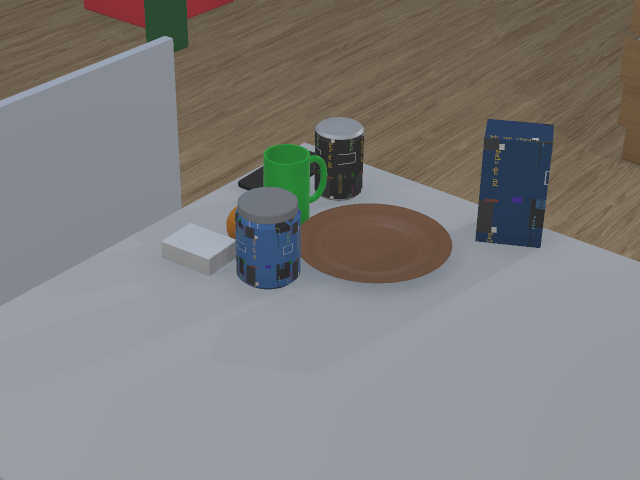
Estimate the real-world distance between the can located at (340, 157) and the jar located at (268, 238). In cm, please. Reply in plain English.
That's roughly 27cm.
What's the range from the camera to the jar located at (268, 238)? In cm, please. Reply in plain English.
Its depth is about 161cm.
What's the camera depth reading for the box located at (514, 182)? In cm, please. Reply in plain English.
Looks like 171cm.
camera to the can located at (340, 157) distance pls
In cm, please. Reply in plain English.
I'd say 183cm.
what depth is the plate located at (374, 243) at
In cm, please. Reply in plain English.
Approximately 176cm.
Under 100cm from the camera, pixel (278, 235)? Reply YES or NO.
NO
